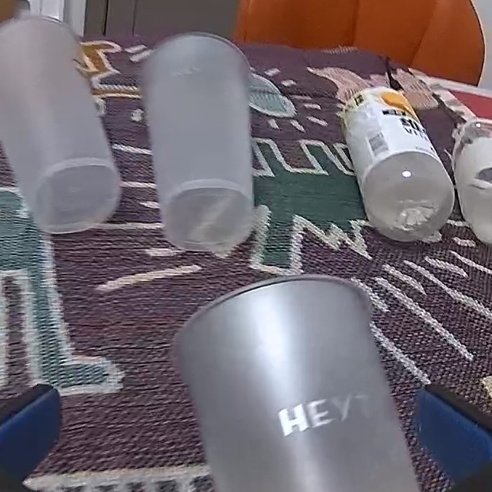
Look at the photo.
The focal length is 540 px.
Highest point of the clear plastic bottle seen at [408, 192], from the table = 6 centimeters
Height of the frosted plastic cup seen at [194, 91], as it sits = 7 centimeters
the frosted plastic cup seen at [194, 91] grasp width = 6 centimeters
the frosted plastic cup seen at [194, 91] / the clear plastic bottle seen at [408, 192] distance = 15 centimeters
